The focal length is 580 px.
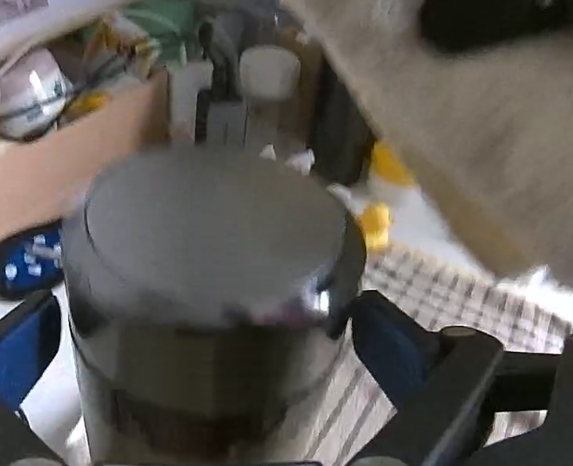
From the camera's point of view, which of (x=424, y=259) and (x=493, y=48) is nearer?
(x=493, y=48)

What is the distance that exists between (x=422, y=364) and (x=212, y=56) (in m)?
0.57

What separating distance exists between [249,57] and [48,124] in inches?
9.08

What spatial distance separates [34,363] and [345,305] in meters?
0.07

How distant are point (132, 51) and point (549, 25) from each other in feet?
1.68

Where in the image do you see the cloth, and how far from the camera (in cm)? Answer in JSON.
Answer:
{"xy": [464, 101], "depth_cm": 16.2}

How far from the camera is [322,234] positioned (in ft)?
0.45

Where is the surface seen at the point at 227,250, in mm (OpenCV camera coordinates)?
(-13, 4, 128)

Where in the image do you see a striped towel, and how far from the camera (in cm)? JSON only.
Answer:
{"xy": [456, 312], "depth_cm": 48.0}

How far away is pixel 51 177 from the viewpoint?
1.535 feet

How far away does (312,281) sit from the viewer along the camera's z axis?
0.12 metres

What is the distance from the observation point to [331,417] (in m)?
0.38

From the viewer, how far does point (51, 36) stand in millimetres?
535

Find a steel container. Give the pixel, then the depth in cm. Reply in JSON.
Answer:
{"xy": [206, 312], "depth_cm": 11.4}

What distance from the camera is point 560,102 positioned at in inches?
5.90

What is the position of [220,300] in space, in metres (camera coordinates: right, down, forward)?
(-0.013, 0.014, 0.116)

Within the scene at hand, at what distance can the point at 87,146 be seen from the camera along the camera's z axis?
492 millimetres

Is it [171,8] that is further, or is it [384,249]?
[171,8]

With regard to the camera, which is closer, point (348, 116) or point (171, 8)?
point (348, 116)

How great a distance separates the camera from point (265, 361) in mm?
122
